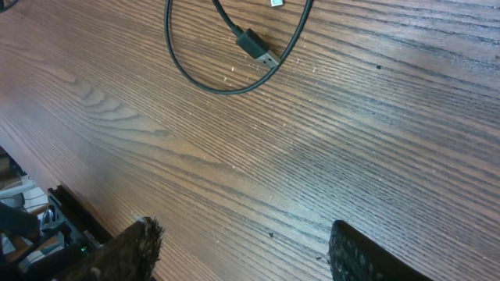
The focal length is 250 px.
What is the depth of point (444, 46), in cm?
12.7
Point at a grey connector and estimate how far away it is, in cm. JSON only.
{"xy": [268, 58], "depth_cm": 17.0}
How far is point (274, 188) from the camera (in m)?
0.199
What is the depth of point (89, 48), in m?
0.303
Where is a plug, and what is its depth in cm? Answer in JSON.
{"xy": [252, 44], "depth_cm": 16.2}
